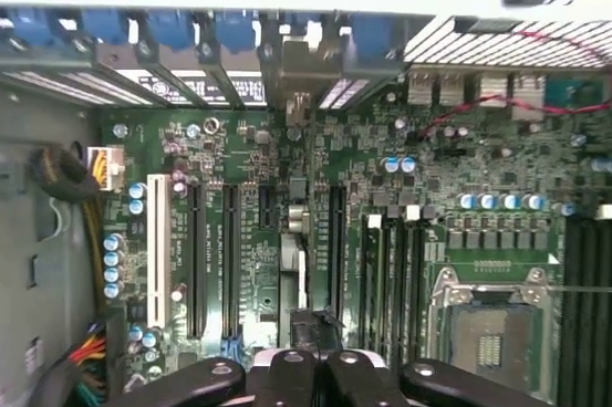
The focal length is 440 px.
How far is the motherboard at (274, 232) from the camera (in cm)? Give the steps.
Physical span ≈ 27.7 cm
Opposite edges: (106, 228), (570, 241)
Span in pixels = sqrt((570 - 106)^2 + (241 - 228)^2) = 464 px
Distance = focal length * physical span / span in pixels = 440 * 27.7 / 464 = 26.3 cm
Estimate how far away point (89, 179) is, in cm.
21.1
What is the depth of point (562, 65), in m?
0.217
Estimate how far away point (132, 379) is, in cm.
25.4
